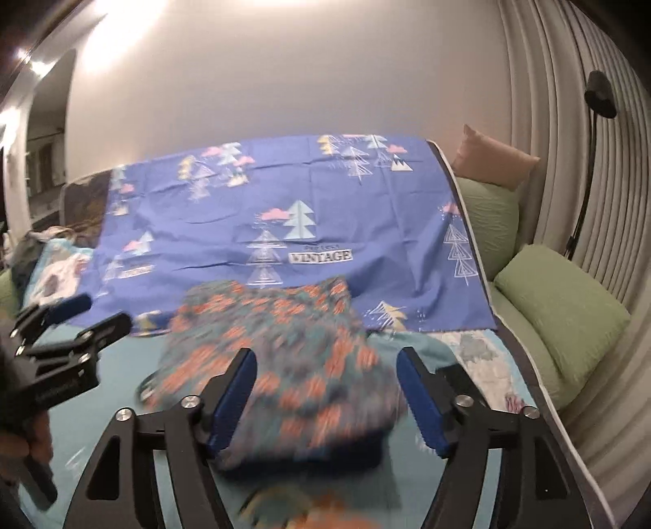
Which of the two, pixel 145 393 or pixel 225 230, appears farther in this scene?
pixel 225 230

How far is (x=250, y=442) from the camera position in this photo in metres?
0.174

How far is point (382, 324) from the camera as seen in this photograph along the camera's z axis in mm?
513

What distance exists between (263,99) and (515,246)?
1.312 meters

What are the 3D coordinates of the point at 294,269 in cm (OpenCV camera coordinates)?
(-8.2, -4.2, 63.8)

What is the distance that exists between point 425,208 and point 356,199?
24.2cm

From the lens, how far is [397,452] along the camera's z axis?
0.245 metres

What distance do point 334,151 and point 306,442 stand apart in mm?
954

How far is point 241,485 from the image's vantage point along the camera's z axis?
186 mm

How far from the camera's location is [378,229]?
29.40 inches

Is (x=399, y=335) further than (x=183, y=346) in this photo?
Yes

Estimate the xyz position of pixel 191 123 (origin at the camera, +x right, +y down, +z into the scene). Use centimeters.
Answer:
(-62.8, -75.3, 86.5)

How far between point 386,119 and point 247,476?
1211 mm

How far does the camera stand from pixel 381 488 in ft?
0.653

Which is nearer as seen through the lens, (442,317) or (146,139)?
(442,317)

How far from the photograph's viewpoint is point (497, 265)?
85.2 cm

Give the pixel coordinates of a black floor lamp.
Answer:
(598, 102)

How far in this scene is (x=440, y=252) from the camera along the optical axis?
0.717 metres
